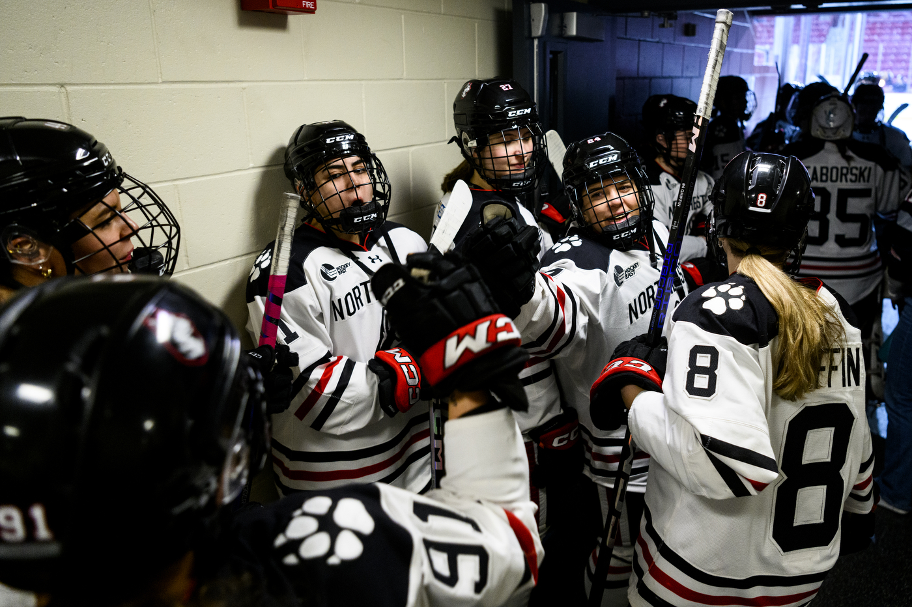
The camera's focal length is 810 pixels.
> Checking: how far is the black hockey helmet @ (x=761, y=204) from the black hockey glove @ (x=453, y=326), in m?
0.763 m
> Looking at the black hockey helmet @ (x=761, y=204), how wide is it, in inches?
8.5 in
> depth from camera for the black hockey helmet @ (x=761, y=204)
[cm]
157.3 cm
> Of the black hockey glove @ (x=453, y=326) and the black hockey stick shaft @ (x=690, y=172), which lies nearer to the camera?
the black hockey glove
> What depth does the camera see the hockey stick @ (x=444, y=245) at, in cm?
183.3 cm
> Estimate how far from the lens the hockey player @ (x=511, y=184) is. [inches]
92.9 in
